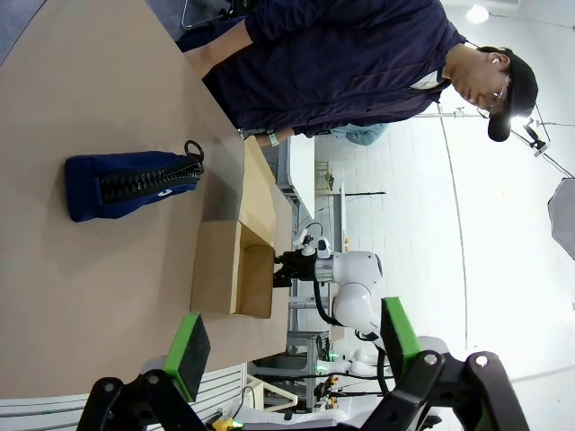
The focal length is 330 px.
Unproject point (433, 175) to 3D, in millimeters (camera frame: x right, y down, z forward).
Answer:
(2096, -653, 4387)

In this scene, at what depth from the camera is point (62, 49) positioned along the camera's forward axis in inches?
11.32

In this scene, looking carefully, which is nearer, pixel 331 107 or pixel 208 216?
pixel 208 216

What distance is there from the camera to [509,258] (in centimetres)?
369.9

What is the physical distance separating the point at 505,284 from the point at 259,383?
3.750 m

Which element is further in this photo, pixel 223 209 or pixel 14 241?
pixel 223 209

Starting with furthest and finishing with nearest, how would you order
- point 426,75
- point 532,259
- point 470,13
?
point 470,13 > point 532,259 > point 426,75

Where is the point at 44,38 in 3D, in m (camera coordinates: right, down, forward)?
(-0.283, -0.211, 0.256)

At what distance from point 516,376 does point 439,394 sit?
4615 mm

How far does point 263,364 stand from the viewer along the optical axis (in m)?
2.814

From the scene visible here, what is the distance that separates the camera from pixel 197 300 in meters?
0.589

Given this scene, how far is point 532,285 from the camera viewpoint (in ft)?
11.365

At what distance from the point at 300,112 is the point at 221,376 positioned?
826mm

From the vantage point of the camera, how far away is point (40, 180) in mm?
282

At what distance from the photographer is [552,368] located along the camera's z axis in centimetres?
293.9

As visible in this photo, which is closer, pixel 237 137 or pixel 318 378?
pixel 237 137

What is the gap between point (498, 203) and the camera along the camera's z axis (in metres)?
3.944

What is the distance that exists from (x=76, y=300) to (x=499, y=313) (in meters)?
4.566

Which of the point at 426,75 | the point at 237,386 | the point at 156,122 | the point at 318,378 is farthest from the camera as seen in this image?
the point at 318,378

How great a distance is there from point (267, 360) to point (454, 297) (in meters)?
2.598

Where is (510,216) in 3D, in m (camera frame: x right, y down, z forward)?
(3.100, -0.052, 3.829)

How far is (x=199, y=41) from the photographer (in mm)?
780

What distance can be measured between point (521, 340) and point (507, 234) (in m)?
1.465
